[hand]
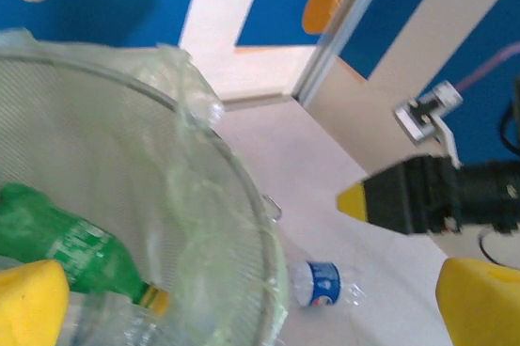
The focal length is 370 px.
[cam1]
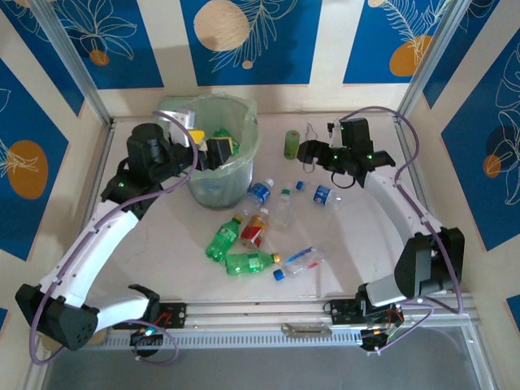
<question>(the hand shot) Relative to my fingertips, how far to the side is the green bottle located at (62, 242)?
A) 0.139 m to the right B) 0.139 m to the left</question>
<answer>B</answer>
